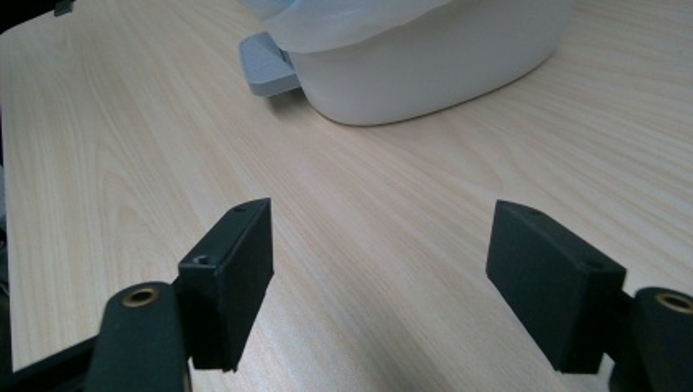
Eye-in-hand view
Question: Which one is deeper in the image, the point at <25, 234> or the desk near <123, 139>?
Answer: Looks like the desk near <123, 139>.

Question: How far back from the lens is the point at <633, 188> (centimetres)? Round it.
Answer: The depth is 16 centimetres.

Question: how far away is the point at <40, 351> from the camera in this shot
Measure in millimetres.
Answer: Roughly 169 millimetres.

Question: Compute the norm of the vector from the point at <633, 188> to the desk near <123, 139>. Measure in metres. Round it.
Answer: 0.32 metres

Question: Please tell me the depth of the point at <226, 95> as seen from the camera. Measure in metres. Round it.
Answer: 0.27 metres, roughly.

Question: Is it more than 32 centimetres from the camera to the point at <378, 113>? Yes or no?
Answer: No

